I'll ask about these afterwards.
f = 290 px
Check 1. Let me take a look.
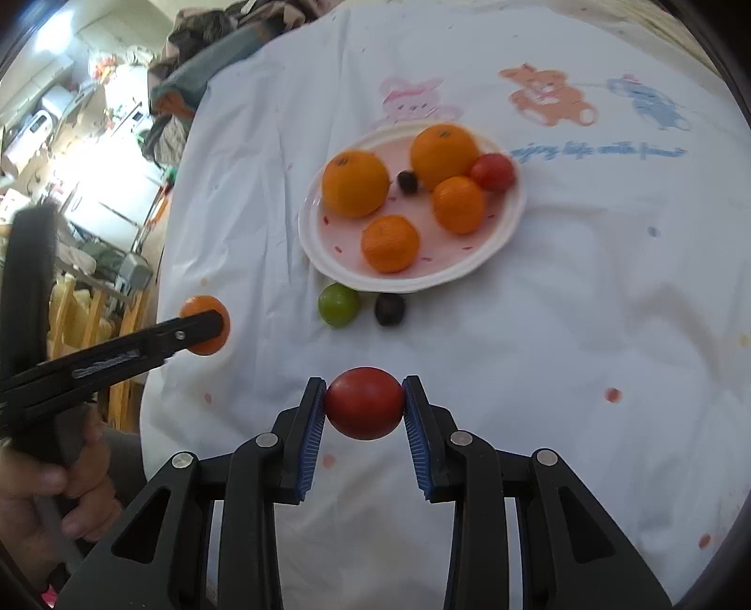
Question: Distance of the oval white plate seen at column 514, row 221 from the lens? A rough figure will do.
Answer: 175 mm

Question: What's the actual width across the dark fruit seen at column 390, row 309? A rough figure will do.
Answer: 23 mm

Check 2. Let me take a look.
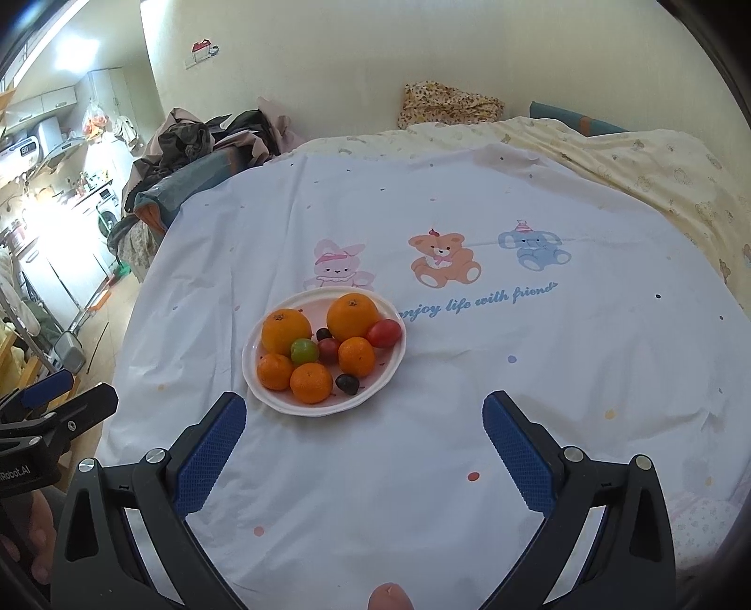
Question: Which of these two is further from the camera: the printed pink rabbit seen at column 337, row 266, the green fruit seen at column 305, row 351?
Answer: the printed pink rabbit

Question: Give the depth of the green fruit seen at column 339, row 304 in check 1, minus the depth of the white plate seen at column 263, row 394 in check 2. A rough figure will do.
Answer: -76 mm

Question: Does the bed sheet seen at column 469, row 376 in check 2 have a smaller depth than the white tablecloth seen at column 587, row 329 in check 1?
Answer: no

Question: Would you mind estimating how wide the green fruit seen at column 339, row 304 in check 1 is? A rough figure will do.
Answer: 33 mm

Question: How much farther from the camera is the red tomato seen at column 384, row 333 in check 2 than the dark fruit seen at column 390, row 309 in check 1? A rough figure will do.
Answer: 114 mm

